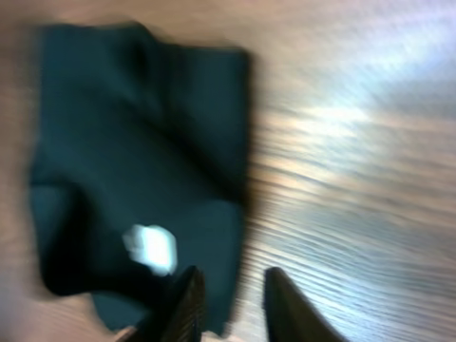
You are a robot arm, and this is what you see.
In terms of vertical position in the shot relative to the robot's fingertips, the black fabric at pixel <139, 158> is further up.
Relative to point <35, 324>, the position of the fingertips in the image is higher.
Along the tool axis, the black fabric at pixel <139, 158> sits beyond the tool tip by 4.7 in.
